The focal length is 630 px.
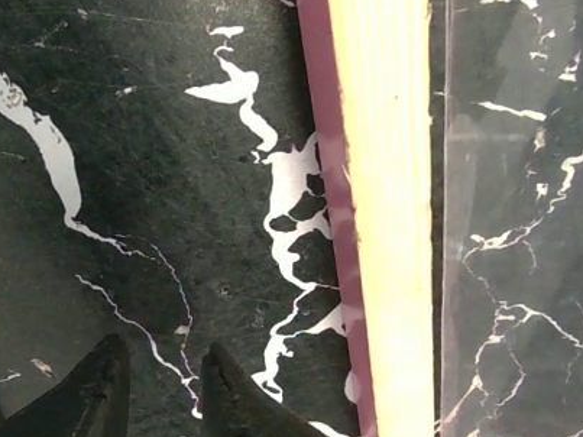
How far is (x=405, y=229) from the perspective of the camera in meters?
0.134

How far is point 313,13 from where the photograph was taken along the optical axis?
0.369ft

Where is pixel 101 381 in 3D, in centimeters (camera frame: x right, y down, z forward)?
(-3.3, 2.9, 10.5)

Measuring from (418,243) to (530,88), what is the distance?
39 millimetres

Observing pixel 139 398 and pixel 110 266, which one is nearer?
pixel 110 266

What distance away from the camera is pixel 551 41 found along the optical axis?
0.450ft

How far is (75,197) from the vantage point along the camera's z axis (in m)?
0.125

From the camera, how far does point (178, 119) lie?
0.399 ft

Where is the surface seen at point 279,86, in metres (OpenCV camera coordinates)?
(-0.003, -0.025, 0.125)

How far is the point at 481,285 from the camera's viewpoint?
0.175m

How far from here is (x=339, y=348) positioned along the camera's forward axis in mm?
176

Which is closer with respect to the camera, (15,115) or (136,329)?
(15,115)

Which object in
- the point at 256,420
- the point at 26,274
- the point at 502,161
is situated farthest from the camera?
the point at 502,161

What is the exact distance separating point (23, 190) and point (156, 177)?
27 millimetres

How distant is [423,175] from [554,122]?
0.040m

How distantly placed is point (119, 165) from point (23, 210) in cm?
2.2

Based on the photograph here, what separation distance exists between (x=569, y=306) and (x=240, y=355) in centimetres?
9.4

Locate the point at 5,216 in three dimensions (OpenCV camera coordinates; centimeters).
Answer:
(-5.9, -0.1, 12.2)

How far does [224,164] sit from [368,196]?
1.15 inches

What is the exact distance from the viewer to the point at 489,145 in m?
0.148

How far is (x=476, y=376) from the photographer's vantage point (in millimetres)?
200

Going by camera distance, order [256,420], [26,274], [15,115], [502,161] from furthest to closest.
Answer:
[502,161] > [26,274] > [15,115] > [256,420]

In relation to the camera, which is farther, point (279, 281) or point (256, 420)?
point (279, 281)
